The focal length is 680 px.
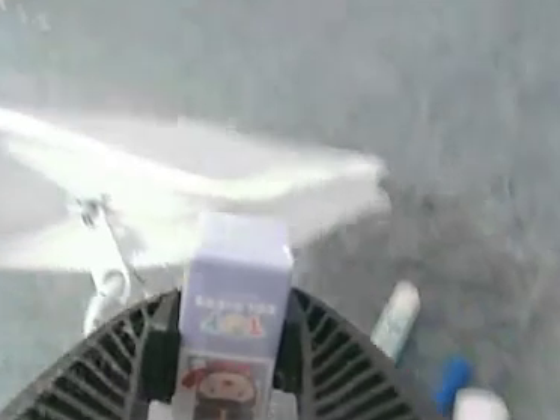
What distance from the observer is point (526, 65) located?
40.4cm

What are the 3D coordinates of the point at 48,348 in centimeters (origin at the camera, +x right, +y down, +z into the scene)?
(-12.4, 7.4, 36.7)

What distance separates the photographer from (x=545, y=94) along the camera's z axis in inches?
15.18

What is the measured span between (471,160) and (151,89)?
24.5 cm

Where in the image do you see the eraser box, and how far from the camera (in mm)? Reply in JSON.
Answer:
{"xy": [223, 393], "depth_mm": 121}

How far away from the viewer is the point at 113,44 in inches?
21.73

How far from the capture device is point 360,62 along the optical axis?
448 millimetres

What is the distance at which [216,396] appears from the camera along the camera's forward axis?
122 millimetres

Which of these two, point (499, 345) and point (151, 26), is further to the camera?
point (151, 26)

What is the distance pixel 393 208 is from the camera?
0.364 metres

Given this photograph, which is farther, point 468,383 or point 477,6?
point 477,6

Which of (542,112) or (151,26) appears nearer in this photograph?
(542,112)

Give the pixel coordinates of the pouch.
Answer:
[131,193]

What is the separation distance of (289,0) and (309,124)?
0.470ft

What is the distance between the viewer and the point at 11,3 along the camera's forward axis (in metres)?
0.654

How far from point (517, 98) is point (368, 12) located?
0.139 m

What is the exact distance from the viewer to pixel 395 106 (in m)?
0.413

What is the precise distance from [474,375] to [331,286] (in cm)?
8.1

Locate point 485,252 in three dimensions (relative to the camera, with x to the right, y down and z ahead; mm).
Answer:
(98, 20, 329)
